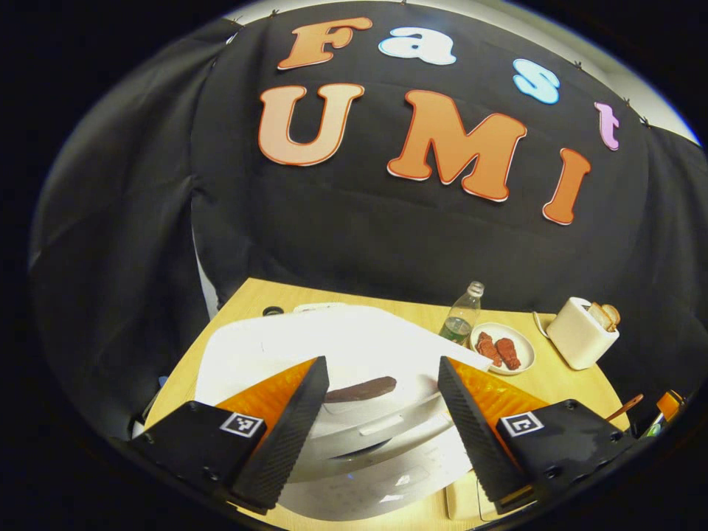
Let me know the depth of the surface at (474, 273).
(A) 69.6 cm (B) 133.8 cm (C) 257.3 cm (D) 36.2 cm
(A) 69.6 cm
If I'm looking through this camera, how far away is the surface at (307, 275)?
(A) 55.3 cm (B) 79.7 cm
(B) 79.7 cm
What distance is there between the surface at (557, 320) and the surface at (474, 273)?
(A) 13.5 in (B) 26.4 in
(A) 13.5 in
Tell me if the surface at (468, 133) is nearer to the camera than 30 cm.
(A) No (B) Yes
(A) No
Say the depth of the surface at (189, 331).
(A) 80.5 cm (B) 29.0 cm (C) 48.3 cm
(A) 80.5 cm
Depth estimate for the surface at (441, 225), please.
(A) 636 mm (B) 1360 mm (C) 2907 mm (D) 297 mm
(A) 636 mm
